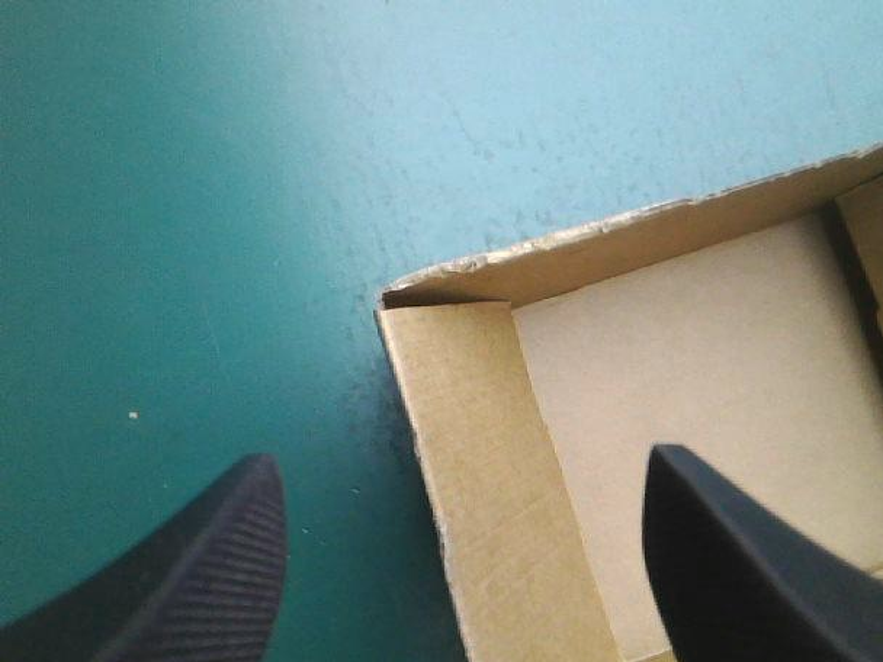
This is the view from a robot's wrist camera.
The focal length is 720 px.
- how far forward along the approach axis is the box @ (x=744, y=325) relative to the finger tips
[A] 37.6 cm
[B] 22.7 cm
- B
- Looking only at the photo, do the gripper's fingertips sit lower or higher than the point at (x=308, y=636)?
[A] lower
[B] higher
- B
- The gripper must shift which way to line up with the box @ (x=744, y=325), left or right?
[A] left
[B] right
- B
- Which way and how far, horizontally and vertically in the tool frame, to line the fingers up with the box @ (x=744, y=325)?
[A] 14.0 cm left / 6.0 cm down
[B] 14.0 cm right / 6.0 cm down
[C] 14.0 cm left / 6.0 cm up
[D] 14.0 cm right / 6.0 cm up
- B
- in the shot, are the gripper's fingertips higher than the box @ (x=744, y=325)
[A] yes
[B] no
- B
